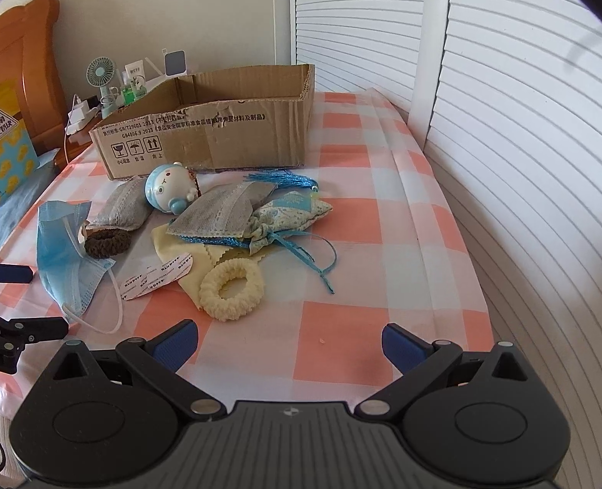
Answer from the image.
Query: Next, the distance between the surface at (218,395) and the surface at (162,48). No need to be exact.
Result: Best guess: 112 centimeters.
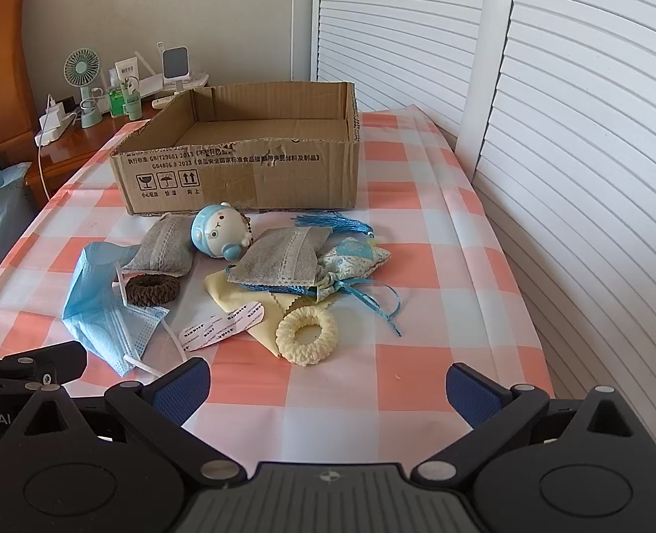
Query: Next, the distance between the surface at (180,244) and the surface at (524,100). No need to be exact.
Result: Best guess: 41 centimeters.
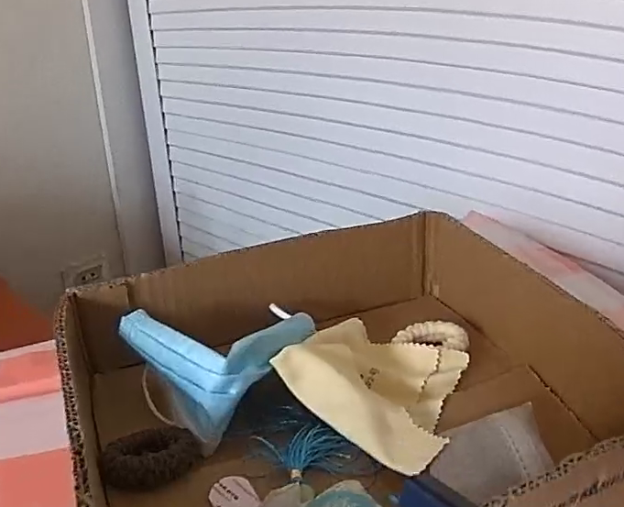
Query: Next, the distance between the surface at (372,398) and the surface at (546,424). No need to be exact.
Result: Best guess: 10 centimeters.
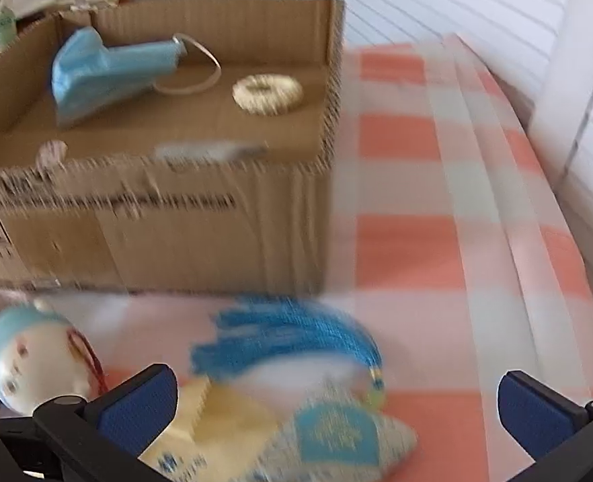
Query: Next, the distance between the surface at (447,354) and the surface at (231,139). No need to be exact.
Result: Best guess: 19 centimeters.
